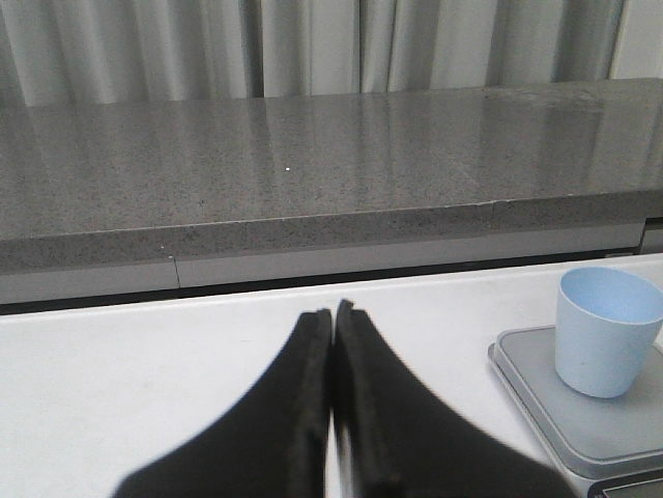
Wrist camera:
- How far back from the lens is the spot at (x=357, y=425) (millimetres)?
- Approximately 78 mm.
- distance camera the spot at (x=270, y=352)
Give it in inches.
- Approximately 19.8 in.
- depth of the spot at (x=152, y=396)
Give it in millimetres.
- Approximately 454 mm.
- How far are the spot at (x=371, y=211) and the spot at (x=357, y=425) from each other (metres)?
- Approximately 0.498 m.
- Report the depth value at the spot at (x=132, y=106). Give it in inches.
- Approximately 40.7 in.
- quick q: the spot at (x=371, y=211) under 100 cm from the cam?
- Yep.
